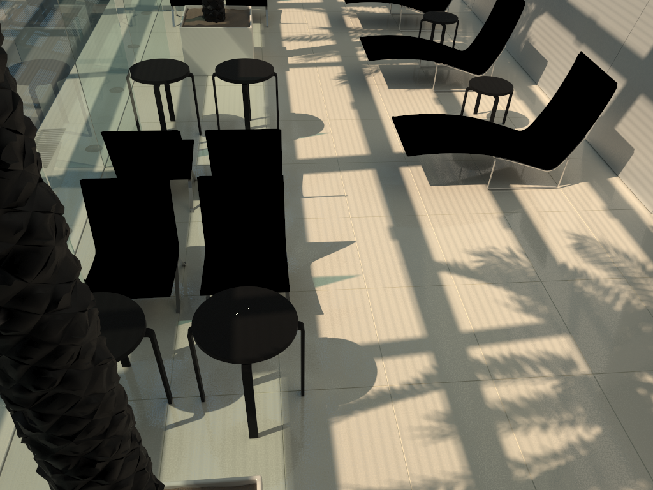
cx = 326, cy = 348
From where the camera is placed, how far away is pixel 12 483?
3.58 meters

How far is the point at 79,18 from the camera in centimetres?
523

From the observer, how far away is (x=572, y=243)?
18.3ft

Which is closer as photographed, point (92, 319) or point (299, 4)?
point (92, 319)

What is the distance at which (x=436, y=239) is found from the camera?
18.3 feet

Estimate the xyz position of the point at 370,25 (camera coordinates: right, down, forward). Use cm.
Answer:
(80, -579, 998)

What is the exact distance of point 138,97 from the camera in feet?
24.9

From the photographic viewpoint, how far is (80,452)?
1.32m

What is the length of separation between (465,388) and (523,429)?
51 centimetres

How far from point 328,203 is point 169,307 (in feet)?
7.14

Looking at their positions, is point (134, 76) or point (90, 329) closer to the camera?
point (90, 329)

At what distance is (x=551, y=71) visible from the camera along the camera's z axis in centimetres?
802

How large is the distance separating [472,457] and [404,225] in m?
2.77

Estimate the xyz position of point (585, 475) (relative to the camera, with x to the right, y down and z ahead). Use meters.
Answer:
(1.75, 0.86, 3.76)

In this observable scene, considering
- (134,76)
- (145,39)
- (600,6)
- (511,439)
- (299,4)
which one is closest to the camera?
(511,439)

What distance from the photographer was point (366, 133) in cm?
710

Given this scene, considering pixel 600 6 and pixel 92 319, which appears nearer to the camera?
pixel 92 319

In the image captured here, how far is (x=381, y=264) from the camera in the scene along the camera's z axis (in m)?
5.26

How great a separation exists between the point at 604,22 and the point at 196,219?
18.9 ft

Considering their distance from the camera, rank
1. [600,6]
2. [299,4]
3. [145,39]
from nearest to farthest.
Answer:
1. [600,6]
2. [145,39]
3. [299,4]

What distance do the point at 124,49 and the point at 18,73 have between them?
1.55 meters

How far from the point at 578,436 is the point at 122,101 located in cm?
539

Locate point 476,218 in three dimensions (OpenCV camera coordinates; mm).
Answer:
(1579, -1366, 5845)
